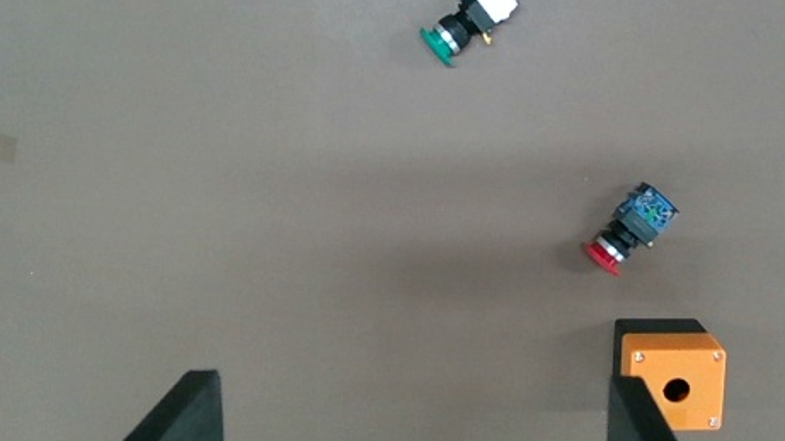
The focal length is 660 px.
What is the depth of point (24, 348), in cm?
59.7
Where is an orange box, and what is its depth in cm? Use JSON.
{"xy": [673, 355], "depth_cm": 52.9}
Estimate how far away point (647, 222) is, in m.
0.54
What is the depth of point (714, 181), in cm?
56.9
